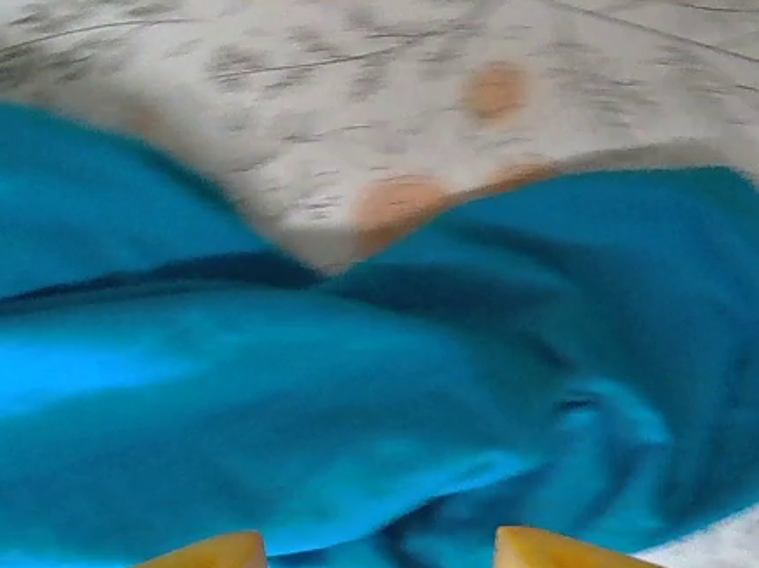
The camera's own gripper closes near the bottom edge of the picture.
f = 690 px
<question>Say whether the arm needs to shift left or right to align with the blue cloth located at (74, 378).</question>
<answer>From what I can see, left.</answer>
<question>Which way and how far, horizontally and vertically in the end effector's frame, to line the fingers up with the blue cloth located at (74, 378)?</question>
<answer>It's 9.4 centimetres to the left and 4.1 centimetres down.</answer>
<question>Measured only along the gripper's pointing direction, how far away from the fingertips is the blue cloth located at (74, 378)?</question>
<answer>Estimated 11.6 centimetres.</answer>
